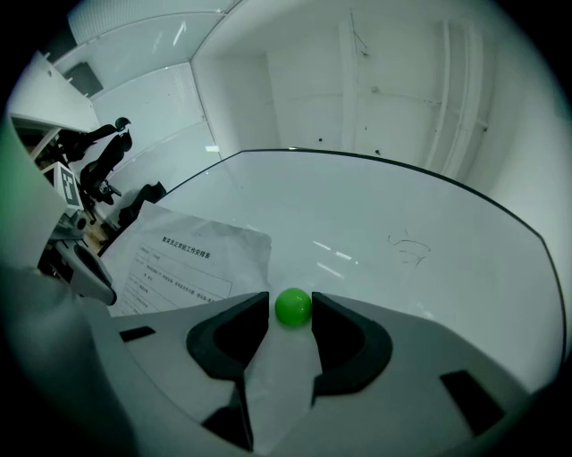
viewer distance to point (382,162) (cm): 27.9
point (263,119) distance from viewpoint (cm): 246.7
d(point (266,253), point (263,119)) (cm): 337.6
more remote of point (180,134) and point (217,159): point (217,159)
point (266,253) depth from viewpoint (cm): 15.0
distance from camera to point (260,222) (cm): 19.4
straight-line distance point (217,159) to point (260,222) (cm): 305.6
